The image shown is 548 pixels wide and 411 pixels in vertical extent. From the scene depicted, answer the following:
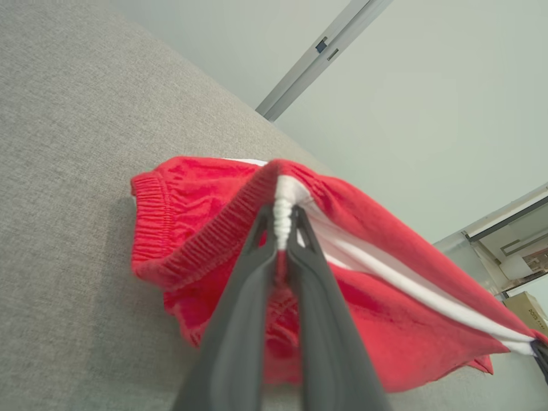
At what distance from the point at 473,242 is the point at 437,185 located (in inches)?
156.57

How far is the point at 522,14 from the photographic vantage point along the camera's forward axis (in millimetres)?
637

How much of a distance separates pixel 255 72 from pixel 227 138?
471mm

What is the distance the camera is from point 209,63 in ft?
2.222

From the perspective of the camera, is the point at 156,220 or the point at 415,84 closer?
the point at 156,220

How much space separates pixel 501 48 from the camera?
697mm

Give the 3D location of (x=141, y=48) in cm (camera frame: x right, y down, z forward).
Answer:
(-15.0, -17.9, 30.5)

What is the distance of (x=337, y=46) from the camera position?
679 mm

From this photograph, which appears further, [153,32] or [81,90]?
[153,32]

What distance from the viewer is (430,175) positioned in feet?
3.273

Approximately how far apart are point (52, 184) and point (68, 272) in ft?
0.180

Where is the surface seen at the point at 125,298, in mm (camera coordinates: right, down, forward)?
(-85, 54, 160)

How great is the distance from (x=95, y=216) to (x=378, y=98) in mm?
800

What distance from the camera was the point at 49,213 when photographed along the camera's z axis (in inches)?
6.02

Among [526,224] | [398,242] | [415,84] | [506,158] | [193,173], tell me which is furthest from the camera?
[526,224]

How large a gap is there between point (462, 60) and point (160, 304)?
0.909 metres

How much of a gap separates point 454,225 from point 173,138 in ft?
4.229

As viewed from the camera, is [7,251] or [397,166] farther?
[397,166]

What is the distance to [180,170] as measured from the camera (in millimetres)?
200

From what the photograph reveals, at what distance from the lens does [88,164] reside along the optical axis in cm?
18.3

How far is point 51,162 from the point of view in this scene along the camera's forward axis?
16.6 cm

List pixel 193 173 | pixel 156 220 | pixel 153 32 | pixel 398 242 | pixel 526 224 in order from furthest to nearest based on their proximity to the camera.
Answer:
1. pixel 526 224
2. pixel 153 32
3. pixel 193 173
4. pixel 156 220
5. pixel 398 242

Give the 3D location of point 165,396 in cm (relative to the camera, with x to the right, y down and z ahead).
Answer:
(-5.9, 10.5, 15.2)
